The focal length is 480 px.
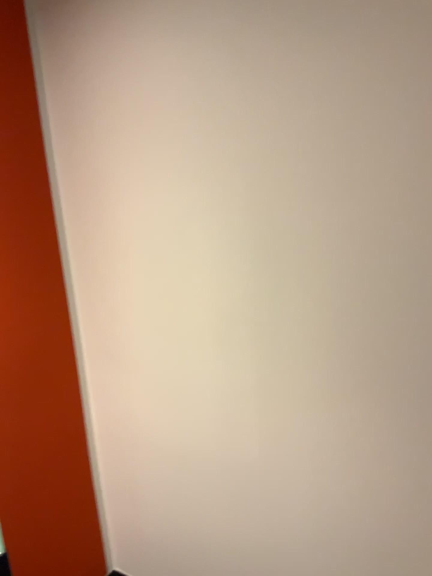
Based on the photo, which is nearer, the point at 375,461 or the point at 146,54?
the point at 375,461

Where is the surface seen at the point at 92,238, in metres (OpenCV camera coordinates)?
(-0.38, -0.13, 1.47)

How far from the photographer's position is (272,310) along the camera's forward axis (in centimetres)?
119

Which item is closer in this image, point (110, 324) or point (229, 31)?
point (229, 31)

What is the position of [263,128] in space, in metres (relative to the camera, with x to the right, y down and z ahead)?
(0.11, -0.36, 1.11)

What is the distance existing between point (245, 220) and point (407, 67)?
0.47m

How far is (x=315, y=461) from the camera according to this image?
1202mm

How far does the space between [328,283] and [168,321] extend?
492mm

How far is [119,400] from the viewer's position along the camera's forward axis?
5.06 feet

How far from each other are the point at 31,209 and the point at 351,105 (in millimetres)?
959

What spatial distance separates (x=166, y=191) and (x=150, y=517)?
1066mm

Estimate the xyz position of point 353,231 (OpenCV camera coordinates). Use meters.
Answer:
(0.30, -0.11, 1.04)

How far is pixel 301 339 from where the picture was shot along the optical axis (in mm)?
1160

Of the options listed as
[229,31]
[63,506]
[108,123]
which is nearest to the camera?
[229,31]

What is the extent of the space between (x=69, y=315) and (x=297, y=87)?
1.00 metres

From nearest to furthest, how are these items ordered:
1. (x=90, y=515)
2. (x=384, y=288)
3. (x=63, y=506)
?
(x=384, y=288) < (x=63, y=506) < (x=90, y=515)

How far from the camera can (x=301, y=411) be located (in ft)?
3.92

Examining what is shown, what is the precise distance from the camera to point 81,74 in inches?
53.8

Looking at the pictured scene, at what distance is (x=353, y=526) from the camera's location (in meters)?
1.18

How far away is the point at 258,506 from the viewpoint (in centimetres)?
133

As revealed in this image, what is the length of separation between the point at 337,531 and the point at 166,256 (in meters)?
0.84

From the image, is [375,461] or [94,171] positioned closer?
[375,461]

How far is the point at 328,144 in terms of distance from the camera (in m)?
1.03
